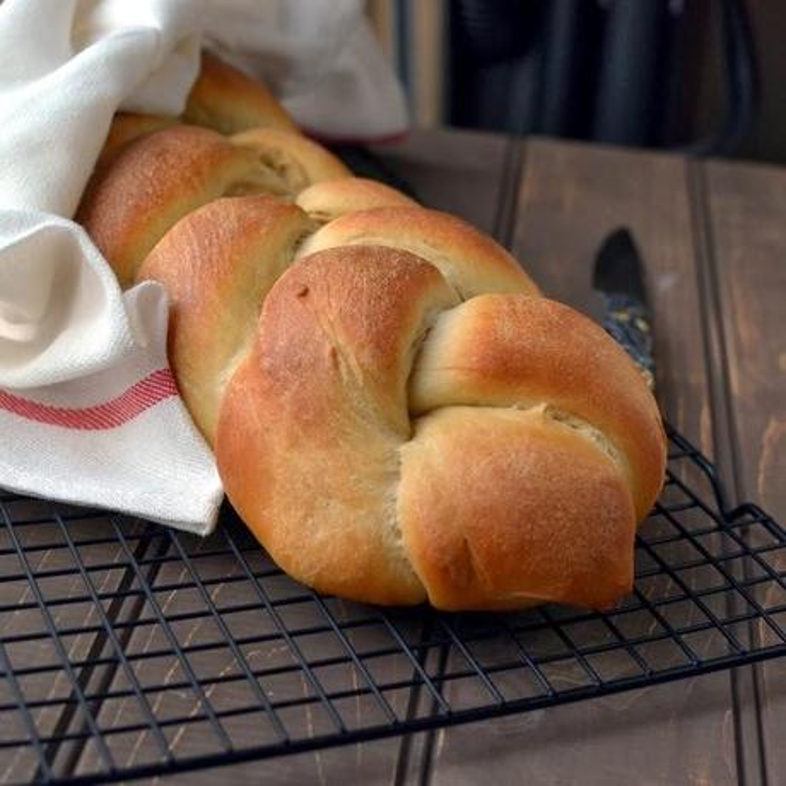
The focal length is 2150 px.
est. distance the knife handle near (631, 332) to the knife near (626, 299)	3.1 centimeters
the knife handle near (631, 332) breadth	1.6 centimeters
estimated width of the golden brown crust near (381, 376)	13.3 centimeters
